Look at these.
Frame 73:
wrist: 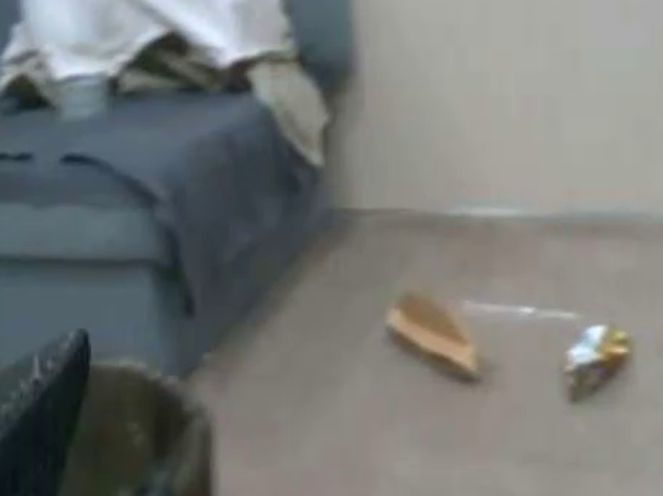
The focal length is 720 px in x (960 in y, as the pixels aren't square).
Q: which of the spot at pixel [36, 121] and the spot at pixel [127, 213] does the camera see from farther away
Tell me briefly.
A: The spot at pixel [36, 121], by depth.
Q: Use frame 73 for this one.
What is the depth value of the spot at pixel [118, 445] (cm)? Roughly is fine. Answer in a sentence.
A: That's 60 cm.
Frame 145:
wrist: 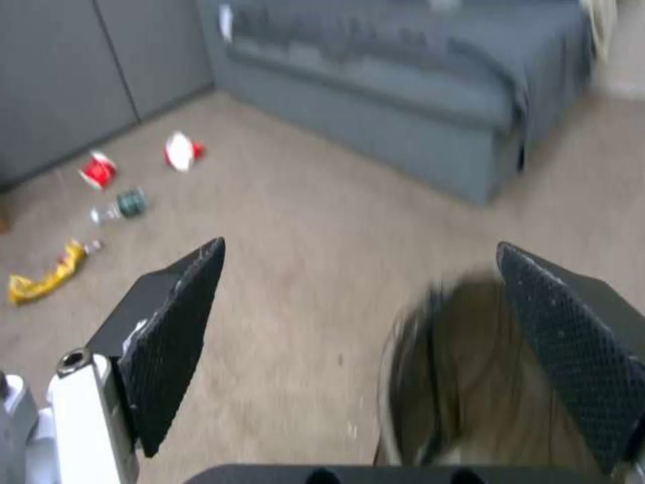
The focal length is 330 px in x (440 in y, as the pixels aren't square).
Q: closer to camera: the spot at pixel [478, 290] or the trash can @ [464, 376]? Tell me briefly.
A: the spot at pixel [478, 290]
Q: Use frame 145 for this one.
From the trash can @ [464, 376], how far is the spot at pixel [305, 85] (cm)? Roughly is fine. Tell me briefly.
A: roughly 92 cm
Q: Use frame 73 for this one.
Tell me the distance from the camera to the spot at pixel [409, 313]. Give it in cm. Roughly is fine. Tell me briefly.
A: Looks like 114 cm.
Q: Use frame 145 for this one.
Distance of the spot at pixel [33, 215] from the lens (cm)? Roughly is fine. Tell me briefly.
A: Estimated at 112 cm.
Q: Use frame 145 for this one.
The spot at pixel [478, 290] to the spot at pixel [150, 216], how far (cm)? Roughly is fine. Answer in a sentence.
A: I get 95 cm.
